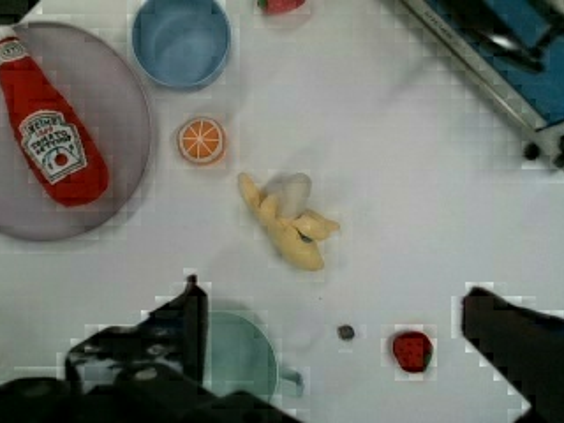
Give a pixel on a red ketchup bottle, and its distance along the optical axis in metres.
x=50, y=133, 0.529 m

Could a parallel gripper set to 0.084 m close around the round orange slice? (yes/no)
yes

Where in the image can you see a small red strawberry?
x=411, y=349

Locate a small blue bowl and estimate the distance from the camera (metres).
x=180, y=41, 0.601 m

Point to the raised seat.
I can't see the raised seat here.

